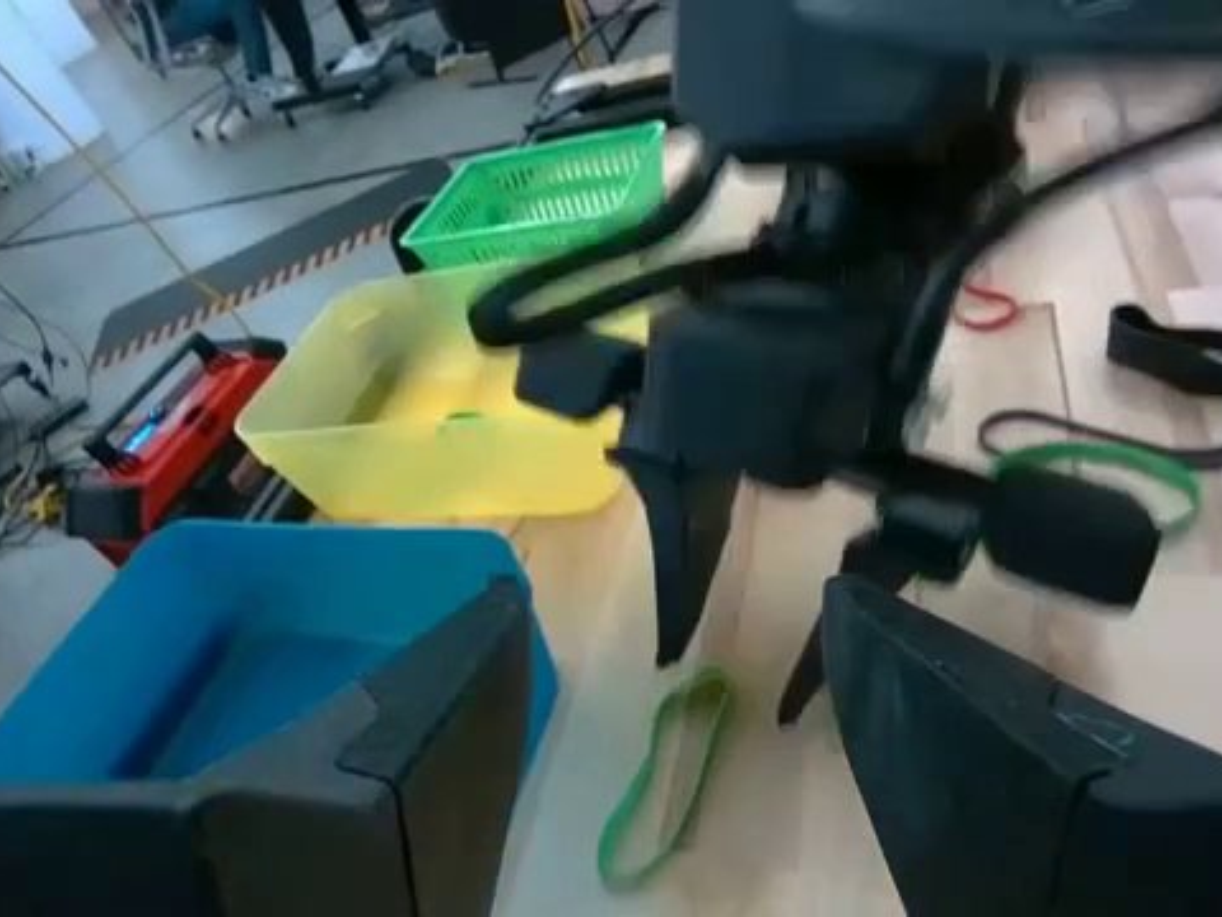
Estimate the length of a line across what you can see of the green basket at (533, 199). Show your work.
True span ≈ 16.0 cm
Edges: (413, 226), (660, 177)
Span in the image = √((660 - 413)² + (226 - 177)²) = 252 px
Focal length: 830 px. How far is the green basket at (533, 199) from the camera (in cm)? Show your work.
Depth = focal length · true span / span in the image = 830 · 16.0 / 252 = 52.7 cm
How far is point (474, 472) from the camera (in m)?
0.36
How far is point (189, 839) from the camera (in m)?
0.04
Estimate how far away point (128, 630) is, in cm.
33.6
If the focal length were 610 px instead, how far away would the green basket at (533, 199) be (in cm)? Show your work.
Depth = focal length · true span / span in the image = 610 · 16.0 / 252 = 38.7 cm
